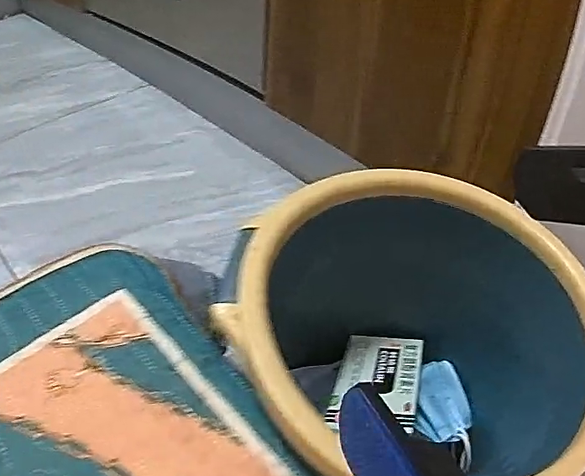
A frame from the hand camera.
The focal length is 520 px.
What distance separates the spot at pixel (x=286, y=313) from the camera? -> 399 millimetres
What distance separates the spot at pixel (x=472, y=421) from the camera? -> 444 millimetres
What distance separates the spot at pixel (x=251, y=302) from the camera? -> 278 millimetres
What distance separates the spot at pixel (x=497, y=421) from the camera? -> 420 millimetres
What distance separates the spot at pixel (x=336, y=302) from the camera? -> 443 millimetres
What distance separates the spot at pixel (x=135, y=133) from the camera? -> 873 millimetres
